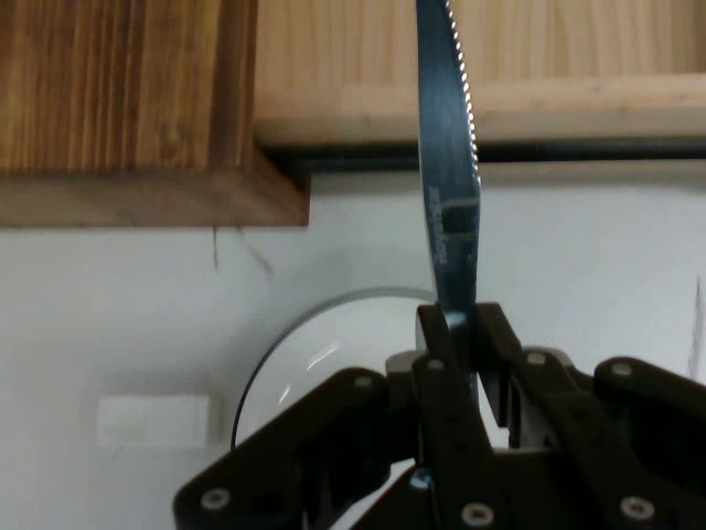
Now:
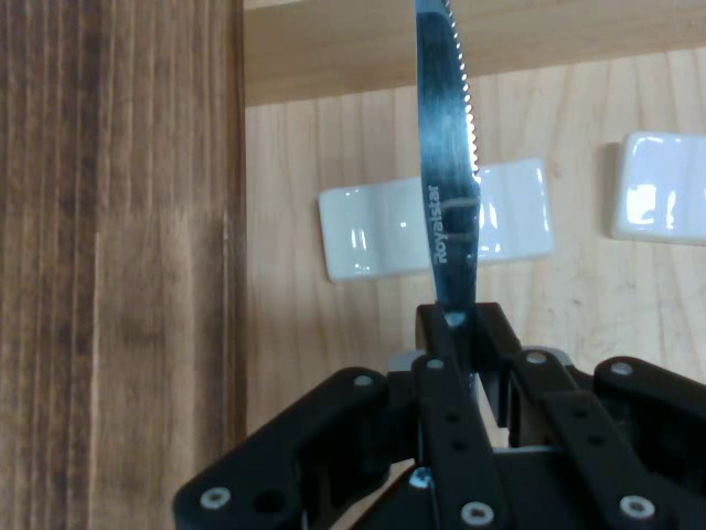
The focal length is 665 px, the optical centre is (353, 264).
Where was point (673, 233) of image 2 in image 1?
out of view
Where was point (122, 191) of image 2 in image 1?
out of view
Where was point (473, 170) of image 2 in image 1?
moved
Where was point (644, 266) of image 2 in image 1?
out of view
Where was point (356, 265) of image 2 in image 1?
out of view
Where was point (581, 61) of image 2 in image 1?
out of view
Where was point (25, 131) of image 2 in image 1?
out of view
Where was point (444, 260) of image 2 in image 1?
moved
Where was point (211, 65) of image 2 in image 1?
out of view
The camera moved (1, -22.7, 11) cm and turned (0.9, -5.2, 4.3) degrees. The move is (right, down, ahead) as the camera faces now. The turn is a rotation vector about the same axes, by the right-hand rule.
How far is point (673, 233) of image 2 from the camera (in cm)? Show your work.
Same point in image 1: out of view, so can't triangulate
Estimated depth ≈ 27.4 cm
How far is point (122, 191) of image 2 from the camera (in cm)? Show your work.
Same point in image 1: out of view, so can't triangulate
Estimated depth ≈ 23.1 cm
